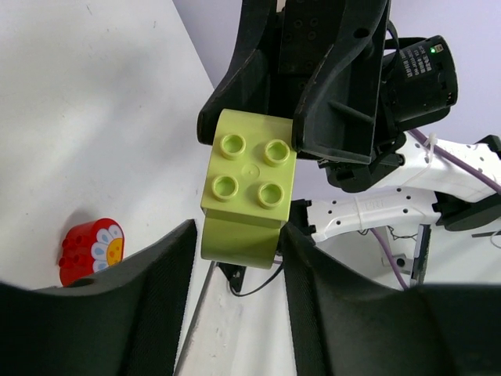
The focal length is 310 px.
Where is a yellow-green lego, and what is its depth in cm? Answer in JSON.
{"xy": [249, 179], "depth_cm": 11.2}
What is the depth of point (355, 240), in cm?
109.1
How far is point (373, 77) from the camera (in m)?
0.166
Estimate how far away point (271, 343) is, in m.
0.645
